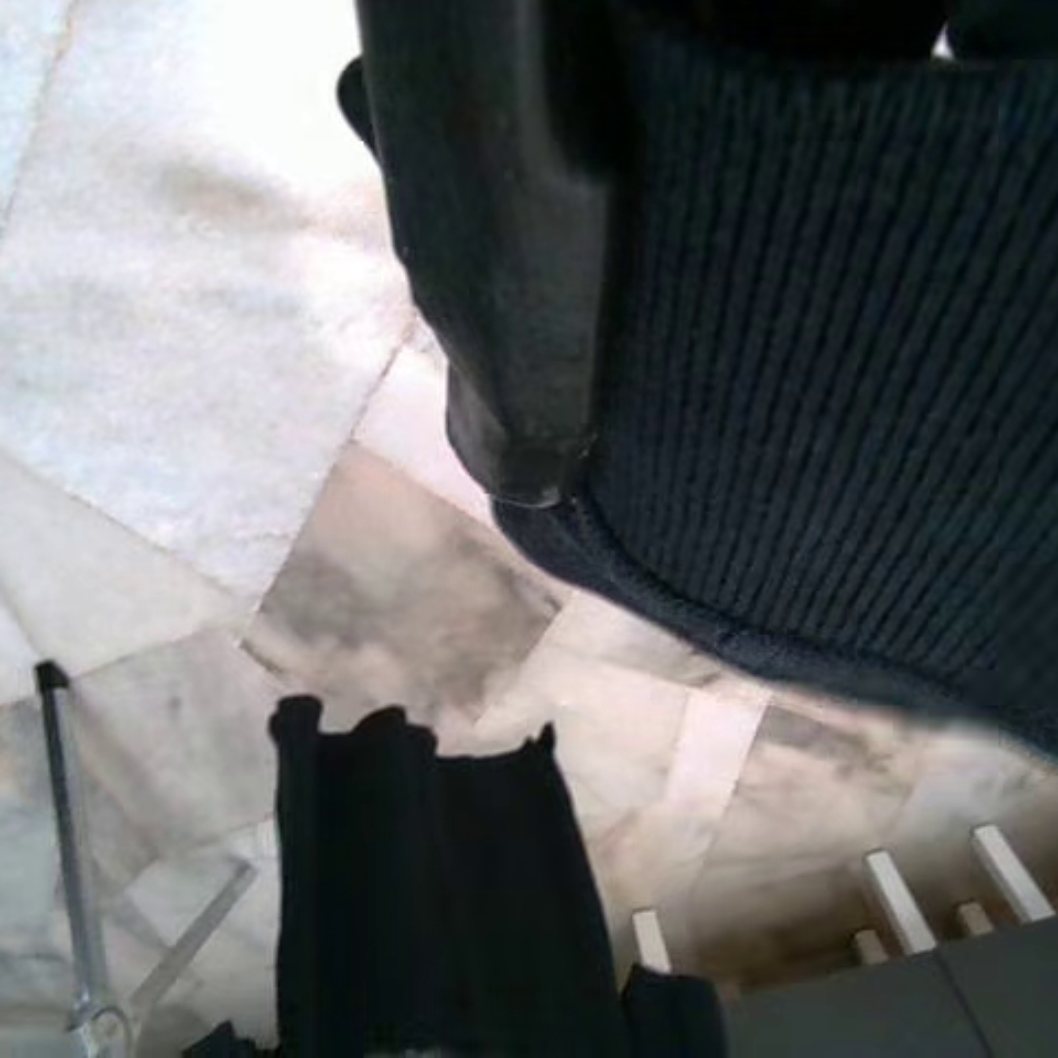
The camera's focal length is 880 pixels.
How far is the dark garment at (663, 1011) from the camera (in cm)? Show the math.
Actual span ~ 9.0 cm
Edge pixels: (624, 1011), (719, 1011)
Span in the image = 719 - 624 = 95 px
Distance from the camera = focal length * actual span / span in the image = 880 * 9.0 / 95 = 83.4 cm
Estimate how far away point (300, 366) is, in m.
0.799
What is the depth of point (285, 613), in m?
0.942
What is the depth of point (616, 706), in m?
1.104
